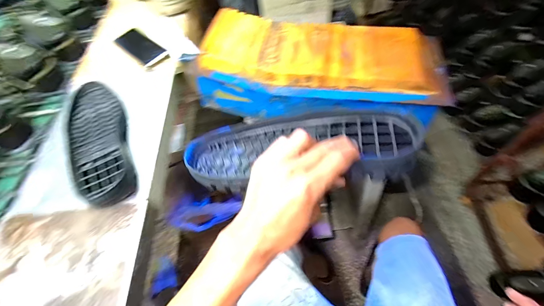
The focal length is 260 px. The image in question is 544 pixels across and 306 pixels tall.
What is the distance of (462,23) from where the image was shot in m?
0.994

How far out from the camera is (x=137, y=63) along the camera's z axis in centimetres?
63.0

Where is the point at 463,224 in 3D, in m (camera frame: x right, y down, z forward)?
(0.748, 0.278, 1.031)

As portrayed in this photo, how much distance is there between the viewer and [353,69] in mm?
409

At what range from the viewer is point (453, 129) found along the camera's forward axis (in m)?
1.145

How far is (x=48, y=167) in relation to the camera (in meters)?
0.500

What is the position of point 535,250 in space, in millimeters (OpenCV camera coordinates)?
(817, 303, 818)

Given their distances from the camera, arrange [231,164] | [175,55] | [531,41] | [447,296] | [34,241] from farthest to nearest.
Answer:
1. [531,41]
2. [175,55]
3. [447,296]
4. [34,241]
5. [231,164]

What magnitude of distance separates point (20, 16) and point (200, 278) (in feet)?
2.543

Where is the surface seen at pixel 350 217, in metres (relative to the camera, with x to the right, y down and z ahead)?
(0.331, 0.272, 1.110)

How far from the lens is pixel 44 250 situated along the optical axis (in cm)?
39.6

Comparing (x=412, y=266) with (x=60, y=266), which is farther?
(x=412, y=266)

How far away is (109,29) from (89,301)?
0.661 meters

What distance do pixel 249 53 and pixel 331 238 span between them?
2.740 feet

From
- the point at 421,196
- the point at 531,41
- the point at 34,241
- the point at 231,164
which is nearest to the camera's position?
the point at 231,164

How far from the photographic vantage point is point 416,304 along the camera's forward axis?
1.492 feet

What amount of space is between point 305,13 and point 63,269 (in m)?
0.697

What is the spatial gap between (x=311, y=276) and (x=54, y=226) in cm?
80.7

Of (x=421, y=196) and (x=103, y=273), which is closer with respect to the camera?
(x=103, y=273)

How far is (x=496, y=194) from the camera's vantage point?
90.6cm

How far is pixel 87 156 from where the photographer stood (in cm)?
46.9

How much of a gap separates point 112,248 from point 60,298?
0.080 m

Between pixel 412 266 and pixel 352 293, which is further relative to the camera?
pixel 352 293
